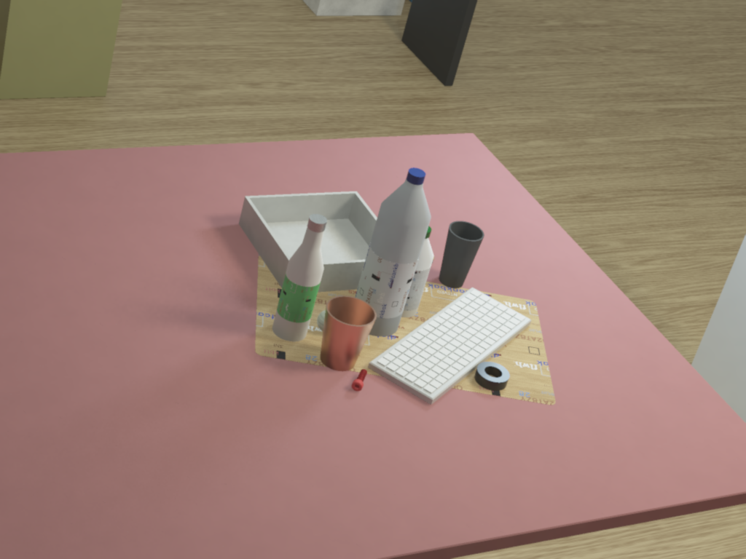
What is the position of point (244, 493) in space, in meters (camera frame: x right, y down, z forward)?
(-0.193, 0.320, 2.607)

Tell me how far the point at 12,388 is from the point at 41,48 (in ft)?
8.033

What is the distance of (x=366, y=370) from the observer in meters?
2.917

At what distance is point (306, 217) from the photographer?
3.286 metres

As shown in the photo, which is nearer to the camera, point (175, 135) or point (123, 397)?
point (123, 397)

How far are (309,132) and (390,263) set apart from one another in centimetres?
236.9

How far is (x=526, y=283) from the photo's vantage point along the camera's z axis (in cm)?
329.8

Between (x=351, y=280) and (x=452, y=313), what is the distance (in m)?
0.190

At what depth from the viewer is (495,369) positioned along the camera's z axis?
3.008m

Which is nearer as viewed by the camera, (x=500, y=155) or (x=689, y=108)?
(x=500, y=155)

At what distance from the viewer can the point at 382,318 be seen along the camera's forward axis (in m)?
3.012

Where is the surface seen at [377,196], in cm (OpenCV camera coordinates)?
(0.8, -16.3, 343.7)

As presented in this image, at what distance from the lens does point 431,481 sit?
273.5 cm

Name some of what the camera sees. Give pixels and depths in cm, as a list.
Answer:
- bottle (395, 252): 293.9 cm
- cup (460, 252): 317.1 cm

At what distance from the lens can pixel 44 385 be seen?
2.707 m

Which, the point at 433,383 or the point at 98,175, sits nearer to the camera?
the point at 433,383

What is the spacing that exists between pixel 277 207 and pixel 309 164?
26.1cm

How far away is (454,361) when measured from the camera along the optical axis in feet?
9.825
